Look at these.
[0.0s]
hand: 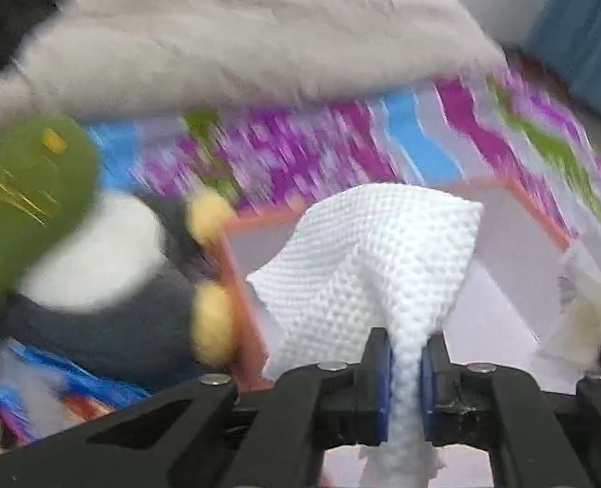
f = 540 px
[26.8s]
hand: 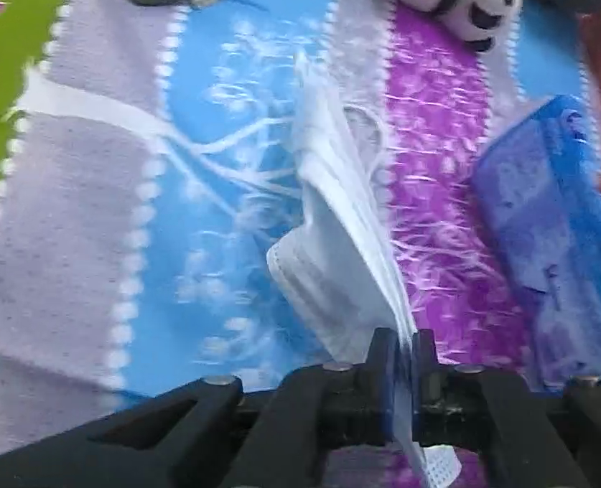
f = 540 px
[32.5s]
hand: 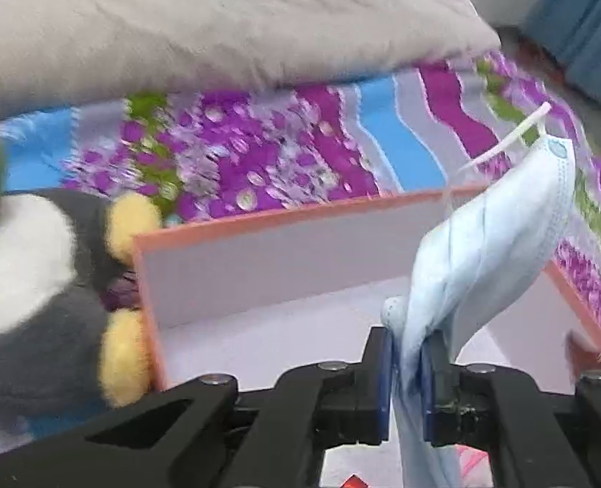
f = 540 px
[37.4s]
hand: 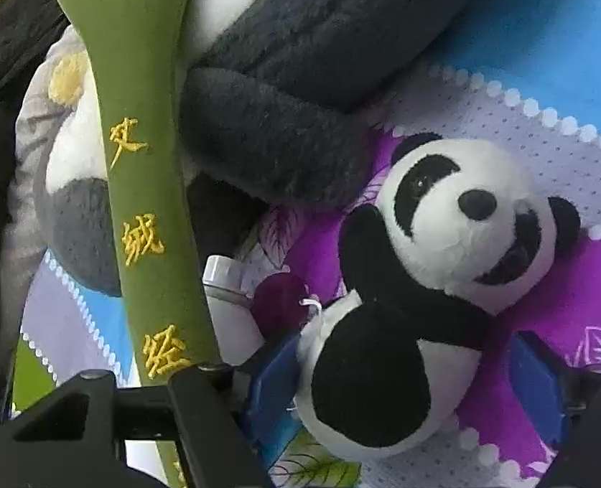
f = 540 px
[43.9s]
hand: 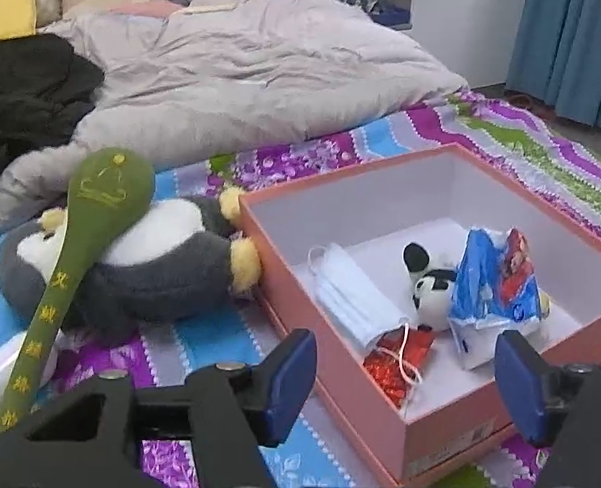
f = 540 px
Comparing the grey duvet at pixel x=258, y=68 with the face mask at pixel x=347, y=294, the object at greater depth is the grey duvet.
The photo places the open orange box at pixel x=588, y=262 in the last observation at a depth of 52.9 centimetres.
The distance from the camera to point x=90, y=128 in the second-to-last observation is 22.0 centimetres.
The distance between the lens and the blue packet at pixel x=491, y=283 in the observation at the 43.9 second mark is 53.7 centimetres.
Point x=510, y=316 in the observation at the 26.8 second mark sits 26.2 centimetres from the camera.
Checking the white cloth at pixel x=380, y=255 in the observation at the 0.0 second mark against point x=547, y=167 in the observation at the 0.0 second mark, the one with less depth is the white cloth at pixel x=380, y=255 in the observation at the 0.0 second mark.
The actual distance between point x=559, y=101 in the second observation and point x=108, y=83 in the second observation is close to 19.8 centimetres.
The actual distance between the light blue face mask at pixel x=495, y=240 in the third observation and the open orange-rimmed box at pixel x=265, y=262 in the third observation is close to 26.5 centimetres.
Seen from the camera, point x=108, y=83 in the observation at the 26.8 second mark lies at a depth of 21.2 centimetres.
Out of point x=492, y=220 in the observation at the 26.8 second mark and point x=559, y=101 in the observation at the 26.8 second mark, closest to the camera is point x=559, y=101 in the observation at the 26.8 second mark.
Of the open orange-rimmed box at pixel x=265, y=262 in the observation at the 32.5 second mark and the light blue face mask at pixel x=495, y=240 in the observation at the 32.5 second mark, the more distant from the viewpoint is the open orange-rimmed box.
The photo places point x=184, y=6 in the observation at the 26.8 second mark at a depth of 26.1 centimetres.
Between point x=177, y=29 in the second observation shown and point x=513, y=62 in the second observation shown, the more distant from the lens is point x=513, y=62 in the second observation shown.
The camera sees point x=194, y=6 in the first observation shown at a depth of 69.8 centimetres.
